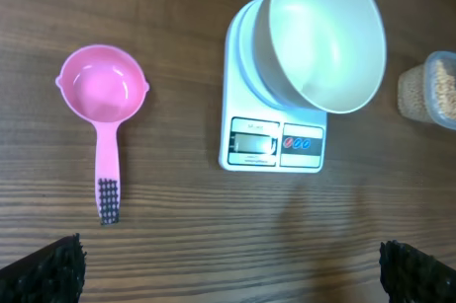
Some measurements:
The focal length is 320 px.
Q: How far does the hand have to reach forward to get level with the pink scoop?
A: 23.9 cm
Q: How far do I need to slide sideways to line up with the pink scoop?
A: left: 13.6 cm
Q: Lateral offset, tool tip to the white scale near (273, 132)?
A: right: 4.1 cm
Q: Depth estimate for the white scale, please.
A: 39.2 cm
